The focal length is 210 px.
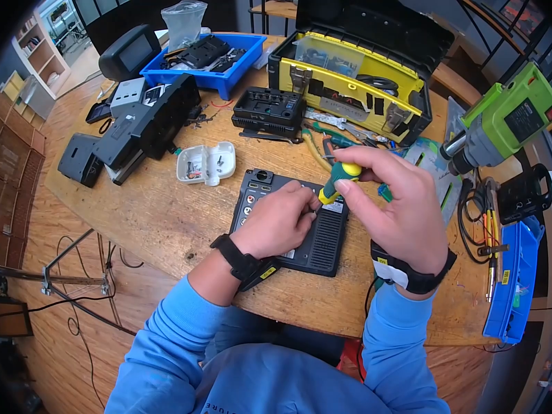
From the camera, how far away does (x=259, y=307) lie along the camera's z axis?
342 mm

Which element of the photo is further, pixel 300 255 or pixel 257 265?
pixel 300 255

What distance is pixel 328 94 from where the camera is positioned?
1.281 feet

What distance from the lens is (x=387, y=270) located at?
0.693 ft

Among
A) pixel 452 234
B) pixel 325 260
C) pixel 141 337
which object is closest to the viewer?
pixel 141 337

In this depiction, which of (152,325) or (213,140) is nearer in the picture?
(152,325)

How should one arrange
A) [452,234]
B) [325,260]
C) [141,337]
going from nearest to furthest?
[141,337] < [325,260] < [452,234]

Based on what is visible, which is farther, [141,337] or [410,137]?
[410,137]

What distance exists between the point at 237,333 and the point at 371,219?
50.3 centimetres

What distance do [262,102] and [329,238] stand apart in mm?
318

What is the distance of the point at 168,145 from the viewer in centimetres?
42.8

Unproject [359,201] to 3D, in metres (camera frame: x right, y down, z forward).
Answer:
(0.078, -0.005, 0.188)

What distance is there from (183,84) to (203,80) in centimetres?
5.0

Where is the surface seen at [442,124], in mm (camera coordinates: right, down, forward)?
(512, -264, 471)

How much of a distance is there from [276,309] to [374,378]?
8.09 inches

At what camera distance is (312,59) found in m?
0.38

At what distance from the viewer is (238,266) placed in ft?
0.81

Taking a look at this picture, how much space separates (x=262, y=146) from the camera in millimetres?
428

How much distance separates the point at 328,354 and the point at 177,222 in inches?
21.26

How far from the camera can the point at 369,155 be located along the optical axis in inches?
6.67

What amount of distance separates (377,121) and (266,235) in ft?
1.13

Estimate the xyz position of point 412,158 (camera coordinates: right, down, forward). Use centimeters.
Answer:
(30.2, -11.2, 39.1)

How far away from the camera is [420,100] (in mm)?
375
